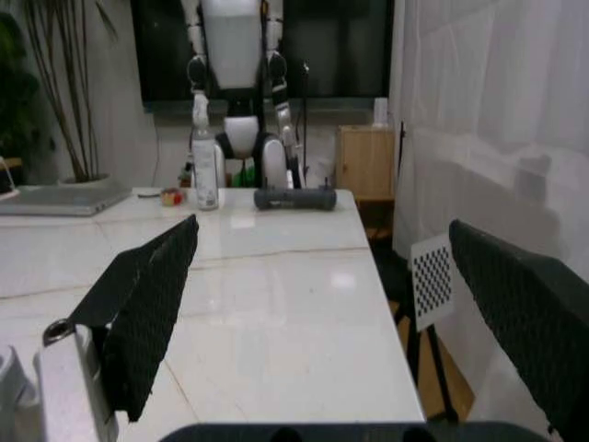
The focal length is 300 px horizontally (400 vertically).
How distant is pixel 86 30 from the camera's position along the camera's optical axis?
8.071ft

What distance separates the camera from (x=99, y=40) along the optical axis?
2.482 meters

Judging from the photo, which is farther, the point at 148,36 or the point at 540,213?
the point at 148,36

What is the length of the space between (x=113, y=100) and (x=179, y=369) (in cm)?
285.0

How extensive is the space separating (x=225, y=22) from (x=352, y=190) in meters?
1.502

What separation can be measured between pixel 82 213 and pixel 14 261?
0.215 m

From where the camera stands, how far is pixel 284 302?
0.431 m

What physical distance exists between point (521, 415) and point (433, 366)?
2.585 feet

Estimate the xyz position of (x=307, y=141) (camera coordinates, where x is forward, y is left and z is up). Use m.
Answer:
(2.490, -0.129, 0.488)

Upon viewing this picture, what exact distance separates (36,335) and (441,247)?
97.1 centimetres

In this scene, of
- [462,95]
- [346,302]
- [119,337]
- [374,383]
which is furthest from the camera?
[462,95]

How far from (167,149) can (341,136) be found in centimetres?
155.5

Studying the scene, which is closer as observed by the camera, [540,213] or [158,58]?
[540,213]

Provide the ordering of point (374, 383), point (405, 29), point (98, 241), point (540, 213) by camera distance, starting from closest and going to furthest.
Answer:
1. point (374, 383)
2. point (98, 241)
3. point (540, 213)
4. point (405, 29)

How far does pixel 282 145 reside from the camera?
1.144 metres

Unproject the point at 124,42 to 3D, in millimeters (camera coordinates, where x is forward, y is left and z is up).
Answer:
(2474, 1406, 1105)

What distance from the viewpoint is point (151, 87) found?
94.65 inches

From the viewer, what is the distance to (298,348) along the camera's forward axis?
351mm

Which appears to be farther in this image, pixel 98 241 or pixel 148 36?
pixel 148 36

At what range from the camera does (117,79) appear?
8.393 feet

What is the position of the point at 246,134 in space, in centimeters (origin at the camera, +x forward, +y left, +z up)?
(109.7, 17.0, 23.3)

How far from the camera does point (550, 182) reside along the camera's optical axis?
2.772 ft

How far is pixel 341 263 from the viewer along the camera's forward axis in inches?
20.63
